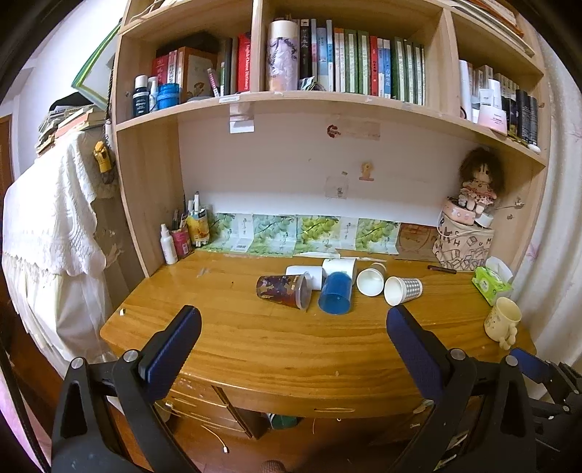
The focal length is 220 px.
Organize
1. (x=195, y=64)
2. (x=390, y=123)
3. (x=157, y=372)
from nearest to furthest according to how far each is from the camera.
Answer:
(x=157, y=372) → (x=195, y=64) → (x=390, y=123)

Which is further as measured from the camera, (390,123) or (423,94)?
(390,123)

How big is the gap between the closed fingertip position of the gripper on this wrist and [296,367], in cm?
30.4

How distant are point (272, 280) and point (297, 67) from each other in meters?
0.459

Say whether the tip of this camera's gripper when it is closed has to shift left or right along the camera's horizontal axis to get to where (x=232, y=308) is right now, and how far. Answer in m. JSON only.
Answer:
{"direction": "left", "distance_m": 0.139}

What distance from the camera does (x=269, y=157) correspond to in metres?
0.669

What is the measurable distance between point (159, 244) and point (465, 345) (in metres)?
0.897

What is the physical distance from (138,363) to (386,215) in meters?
0.764

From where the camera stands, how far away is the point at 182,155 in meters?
0.685

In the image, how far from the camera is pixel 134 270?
59.2 cm

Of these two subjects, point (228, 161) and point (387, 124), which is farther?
point (228, 161)

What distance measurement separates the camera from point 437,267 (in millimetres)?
623

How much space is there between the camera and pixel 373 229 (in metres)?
0.737

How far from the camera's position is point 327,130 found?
23.96 inches

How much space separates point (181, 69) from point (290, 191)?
52.1 cm

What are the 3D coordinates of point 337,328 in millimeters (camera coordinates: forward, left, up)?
(450, -99, -183)

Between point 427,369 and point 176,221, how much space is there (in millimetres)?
717

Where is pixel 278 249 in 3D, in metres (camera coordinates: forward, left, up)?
(0.746, 0.044, -0.022)

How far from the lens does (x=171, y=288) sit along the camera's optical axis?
55.1 cm

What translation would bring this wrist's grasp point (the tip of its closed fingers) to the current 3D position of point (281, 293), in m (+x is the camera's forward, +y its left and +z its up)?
(0.345, 0.021, -0.073)

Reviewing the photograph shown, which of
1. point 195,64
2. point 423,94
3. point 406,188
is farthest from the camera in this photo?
point 406,188

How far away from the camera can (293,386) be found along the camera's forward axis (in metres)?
0.330

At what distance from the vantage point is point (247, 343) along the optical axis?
41.1 centimetres

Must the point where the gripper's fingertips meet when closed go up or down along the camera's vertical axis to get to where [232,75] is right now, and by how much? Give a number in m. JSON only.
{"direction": "up", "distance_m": 0.429}

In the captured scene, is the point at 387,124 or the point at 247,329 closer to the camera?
the point at 247,329

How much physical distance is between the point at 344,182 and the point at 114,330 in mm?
781

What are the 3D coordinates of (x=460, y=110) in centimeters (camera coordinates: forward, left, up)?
(29.2, -34.3, 26.9)
